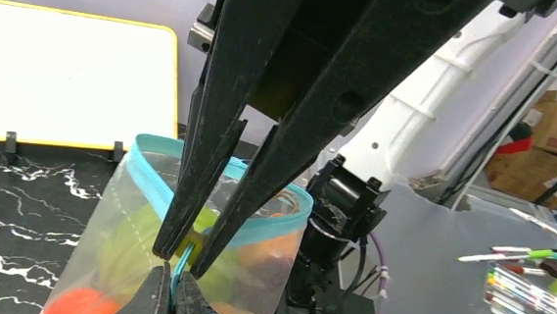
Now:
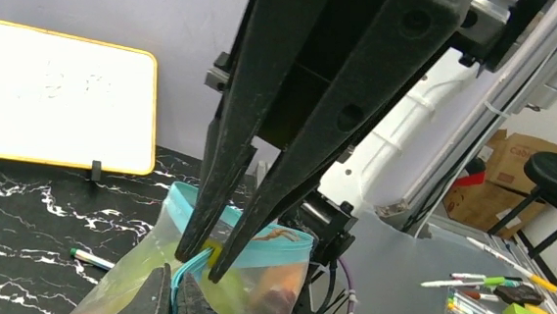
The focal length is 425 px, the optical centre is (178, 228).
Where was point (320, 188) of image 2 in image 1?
[345, 164]
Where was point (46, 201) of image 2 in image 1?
[69, 184]
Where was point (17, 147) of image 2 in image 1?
[37, 132]
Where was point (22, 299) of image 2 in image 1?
[48, 282]
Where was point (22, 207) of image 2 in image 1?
[46, 191]
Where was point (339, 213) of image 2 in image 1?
[366, 189]
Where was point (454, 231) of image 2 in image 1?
[496, 202]
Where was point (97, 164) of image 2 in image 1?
[119, 145]
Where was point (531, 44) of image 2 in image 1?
out of view
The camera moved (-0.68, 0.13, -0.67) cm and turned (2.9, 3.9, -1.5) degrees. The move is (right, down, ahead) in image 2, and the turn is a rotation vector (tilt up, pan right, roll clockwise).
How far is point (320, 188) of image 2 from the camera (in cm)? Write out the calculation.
Same point in image 1: (345, 164)
Lens distortion: small
Without the rotation = (345, 164) rotated by (-2.9, -3.9, 1.5) degrees = (313, 191)
Shift in x = 313 - 320 = -7 px, too small to triangulate
Depth: about 48.5 cm
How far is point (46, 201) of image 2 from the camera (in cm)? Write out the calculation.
Same point in image 1: (69, 184)
Lens distortion: small
Without the rotation = (69, 184) rotated by (-2.9, -3.9, 1.5) degrees = (39, 202)
Shift in x = 39 - 46 = -7 px, too small to triangulate
Depth: about 57.5 cm
